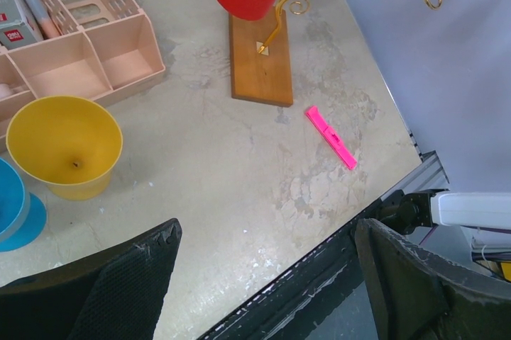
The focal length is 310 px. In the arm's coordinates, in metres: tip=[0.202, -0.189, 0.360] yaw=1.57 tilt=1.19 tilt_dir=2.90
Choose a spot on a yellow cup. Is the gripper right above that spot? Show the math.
Yellow cup: at (63, 146)
Where the gripper would land: (160, 250)
Error right in the image ≈ -0.126 m
Error up in the image ≈ 0.104 m
Image right, in the arm's axes = (cos(yaw), sin(yaw)) = (cos(1.57), sin(1.57)) = (0.001, 1.000)
Image up, in the arm's axes = (-sin(yaw), cos(yaw)) = (-1.000, 0.001)
Move = error right · image right + error up · image up = -0.126 · (0.001, 1.000) + 0.104 · (-1.000, 0.001) = (-0.104, -0.126) m
Target = tip + move = (0.202, -0.189) + (-0.104, -0.126) = (0.098, -0.315) m
Length of the move = √((-0.104)² + (-0.126)²) = 0.163 m
Lined up (within 0.02 m)? 0.163 ≥ 0.02, so no
